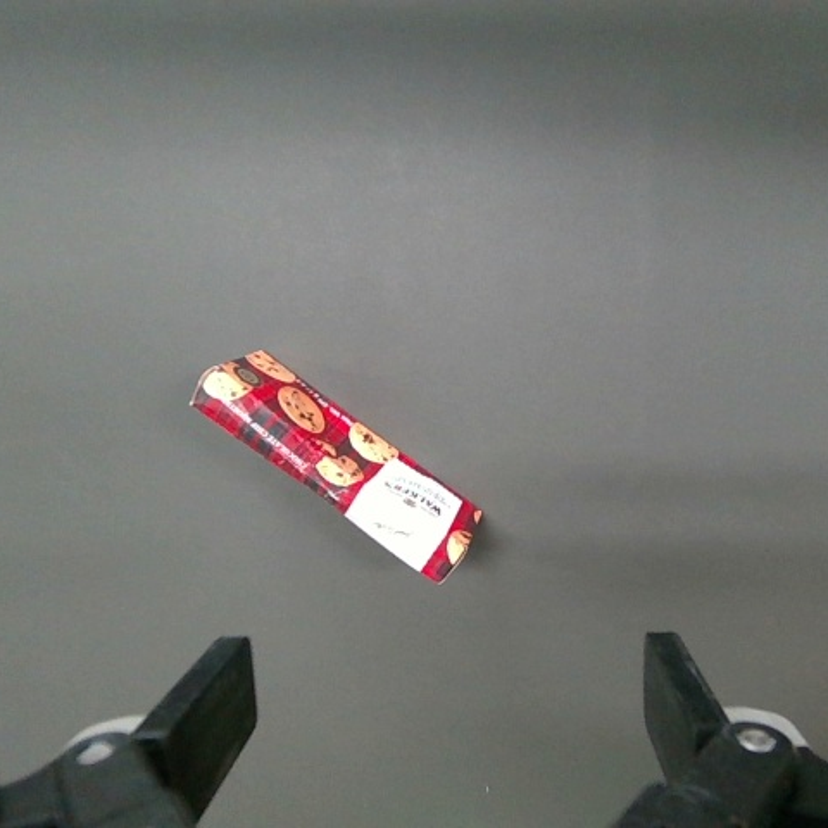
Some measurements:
### How long is the biscuit packet at its longest point, in metres? Just the number.
0.231

